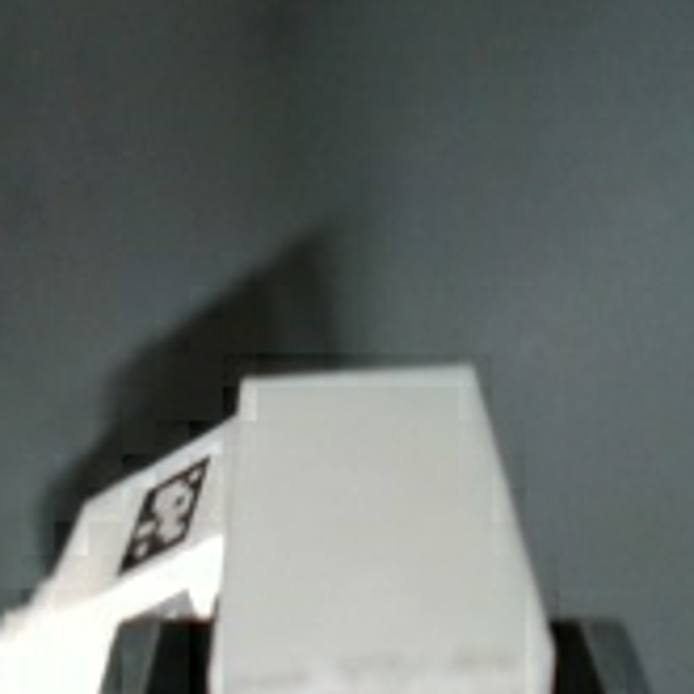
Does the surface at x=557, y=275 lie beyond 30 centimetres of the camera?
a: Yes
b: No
b
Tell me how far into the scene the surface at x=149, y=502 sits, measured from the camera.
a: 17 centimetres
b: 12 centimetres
a
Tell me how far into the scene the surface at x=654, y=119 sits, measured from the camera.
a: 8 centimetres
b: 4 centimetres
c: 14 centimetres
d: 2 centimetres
c
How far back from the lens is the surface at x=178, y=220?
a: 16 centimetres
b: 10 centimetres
a
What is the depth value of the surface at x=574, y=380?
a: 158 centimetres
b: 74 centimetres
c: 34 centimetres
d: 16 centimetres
d
